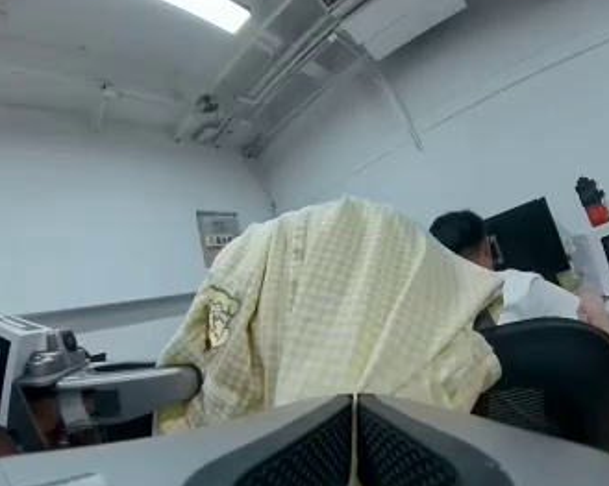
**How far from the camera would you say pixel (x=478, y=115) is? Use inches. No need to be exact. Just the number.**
68

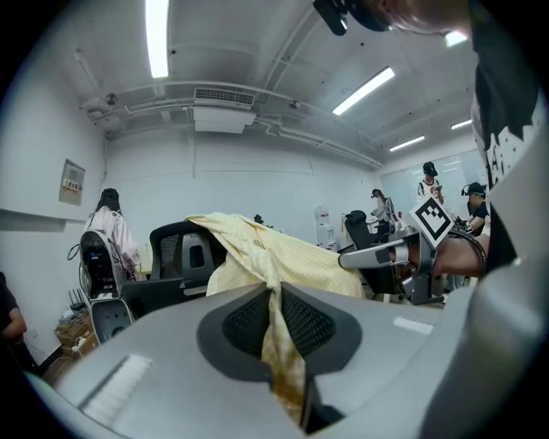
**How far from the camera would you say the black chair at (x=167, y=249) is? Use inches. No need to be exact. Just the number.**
11

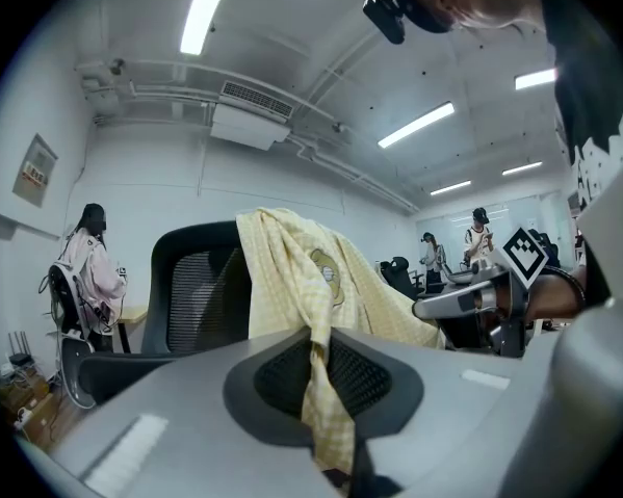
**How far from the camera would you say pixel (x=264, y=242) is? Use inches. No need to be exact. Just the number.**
5

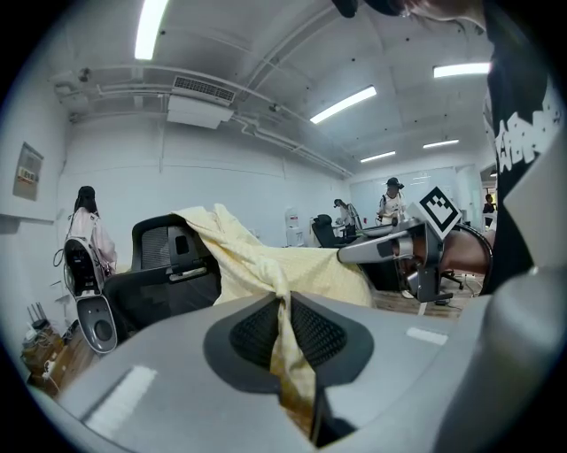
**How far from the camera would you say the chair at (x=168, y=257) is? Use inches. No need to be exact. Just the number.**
10

